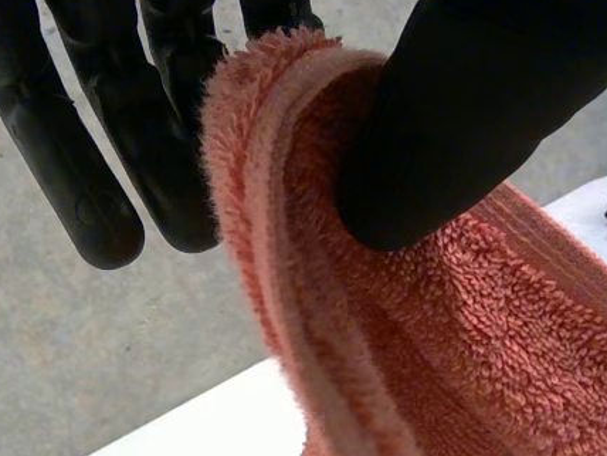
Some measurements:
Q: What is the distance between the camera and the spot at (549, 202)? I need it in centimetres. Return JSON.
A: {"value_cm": 98.9}
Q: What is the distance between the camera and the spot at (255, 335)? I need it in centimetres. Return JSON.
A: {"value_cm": 76.2}
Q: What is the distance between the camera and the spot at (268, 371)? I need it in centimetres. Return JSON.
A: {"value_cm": 71.5}
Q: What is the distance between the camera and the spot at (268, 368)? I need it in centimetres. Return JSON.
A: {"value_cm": 72.6}
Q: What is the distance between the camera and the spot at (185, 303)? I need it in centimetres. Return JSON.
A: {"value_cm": 71.8}
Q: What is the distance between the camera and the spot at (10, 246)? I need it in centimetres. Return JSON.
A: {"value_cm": 62.7}
